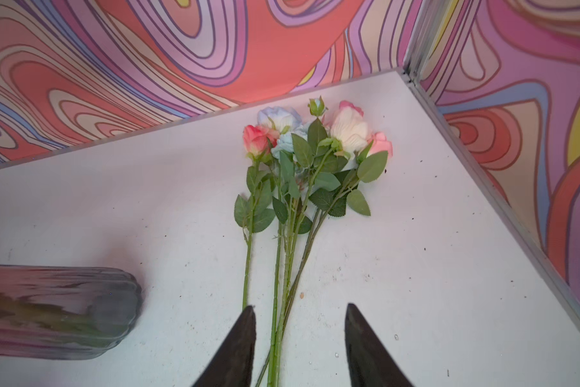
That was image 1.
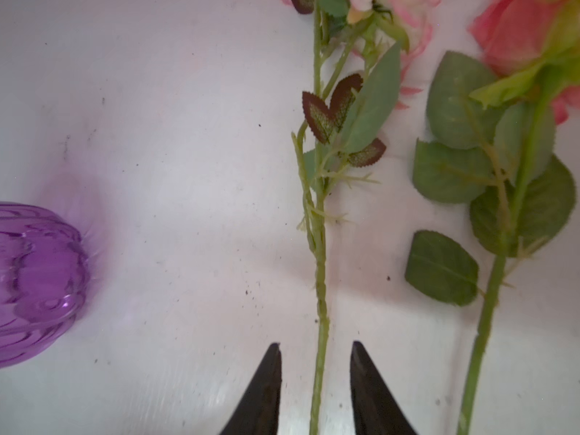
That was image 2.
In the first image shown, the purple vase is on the left.
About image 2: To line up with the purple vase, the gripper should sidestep left.
